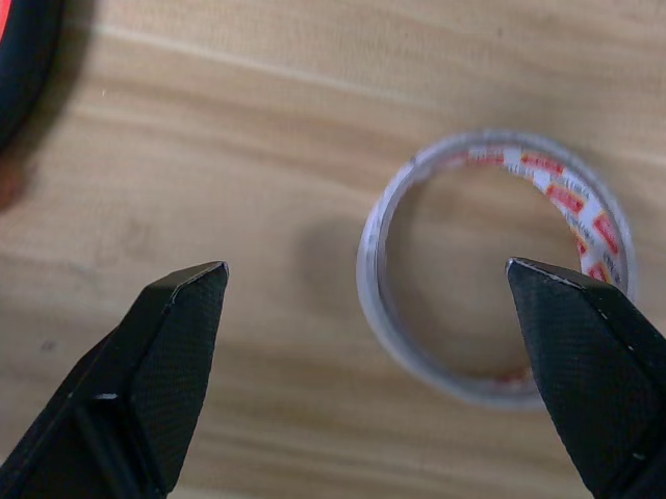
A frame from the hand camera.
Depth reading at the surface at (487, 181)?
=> About 15.7 cm.
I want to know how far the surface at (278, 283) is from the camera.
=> About 14.1 cm.
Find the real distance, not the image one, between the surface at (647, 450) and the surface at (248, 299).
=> About 10.9 cm.
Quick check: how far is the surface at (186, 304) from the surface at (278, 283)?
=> About 6.4 cm.
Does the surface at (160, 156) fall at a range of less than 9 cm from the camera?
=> No.
